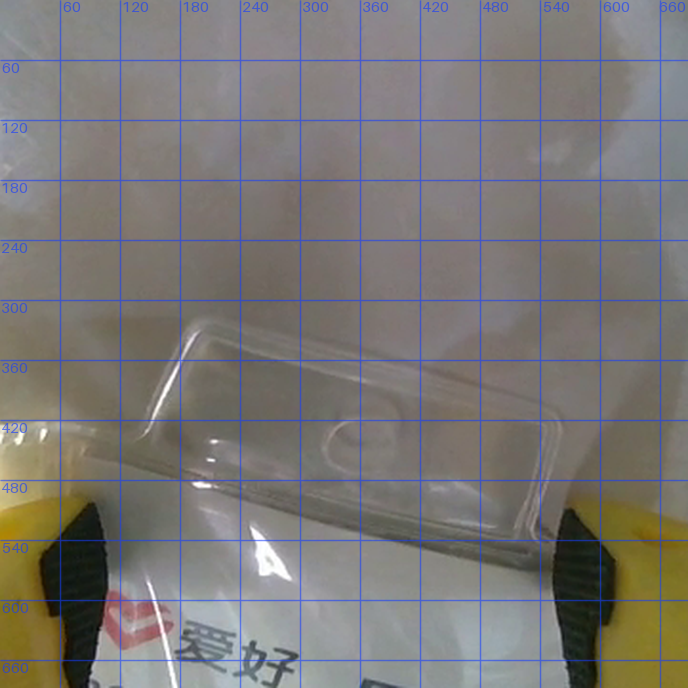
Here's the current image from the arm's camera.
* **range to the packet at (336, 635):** 10 cm
